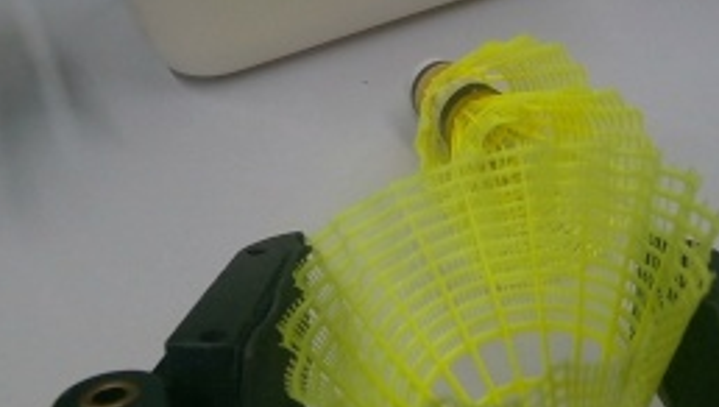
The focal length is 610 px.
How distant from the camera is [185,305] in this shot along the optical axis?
203mm

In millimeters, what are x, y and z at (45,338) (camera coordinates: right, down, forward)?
(-99, 43, 202)

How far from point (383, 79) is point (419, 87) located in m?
0.05

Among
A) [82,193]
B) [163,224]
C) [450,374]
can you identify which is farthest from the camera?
[82,193]

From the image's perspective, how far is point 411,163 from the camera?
24.1cm

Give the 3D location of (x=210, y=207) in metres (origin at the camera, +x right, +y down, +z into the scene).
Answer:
(-0.056, 0.002, 0.237)

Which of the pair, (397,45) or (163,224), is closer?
(163,224)

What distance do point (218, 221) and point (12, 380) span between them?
0.08 metres

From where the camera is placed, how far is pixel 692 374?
7.9 centimetres

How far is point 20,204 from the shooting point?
255mm

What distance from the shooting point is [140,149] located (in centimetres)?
27.2

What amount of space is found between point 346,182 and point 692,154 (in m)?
0.13

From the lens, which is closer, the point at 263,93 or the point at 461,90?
the point at 461,90

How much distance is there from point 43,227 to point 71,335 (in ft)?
0.20

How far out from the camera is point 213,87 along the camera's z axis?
301 millimetres

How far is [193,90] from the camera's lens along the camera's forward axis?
11.88 inches

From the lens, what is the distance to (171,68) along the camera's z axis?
12.39 inches

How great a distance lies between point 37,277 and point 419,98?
5.96 inches

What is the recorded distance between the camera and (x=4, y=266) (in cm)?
22.9

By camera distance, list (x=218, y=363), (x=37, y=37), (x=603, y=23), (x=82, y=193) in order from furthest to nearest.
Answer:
(x=37, y=37)
(x=603, y=23)
(x=82, y=193)
(x=218, y=363)

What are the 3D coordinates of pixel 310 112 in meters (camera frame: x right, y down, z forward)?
(-0.021, -0.040, 0.275)

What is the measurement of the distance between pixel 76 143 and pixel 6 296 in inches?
3.40

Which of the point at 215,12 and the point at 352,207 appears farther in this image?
the point at 215,12
